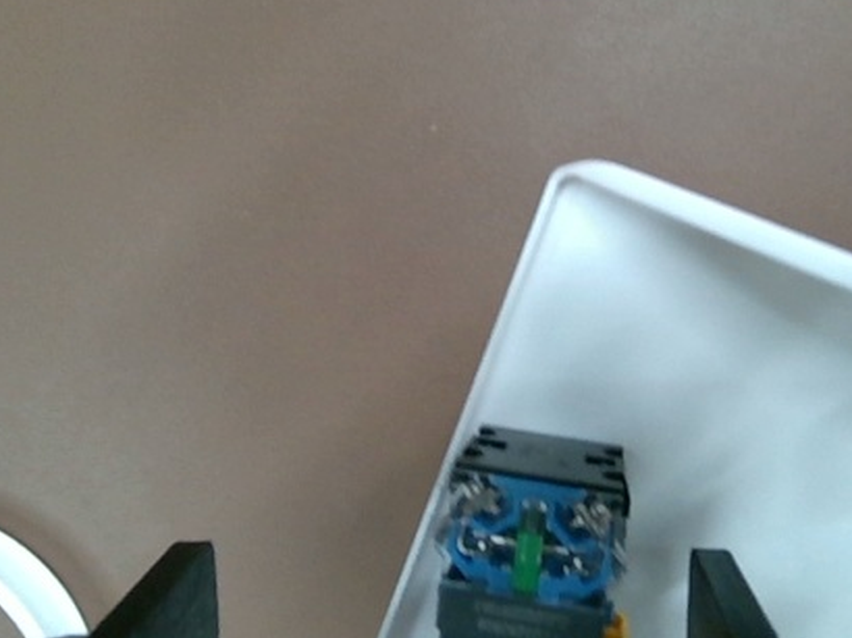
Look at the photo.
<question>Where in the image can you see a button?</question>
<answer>column 528, row 595</answer>
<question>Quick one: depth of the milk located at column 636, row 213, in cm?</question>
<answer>I'd need a view that shows the milk, and this one doesn't.</answer>
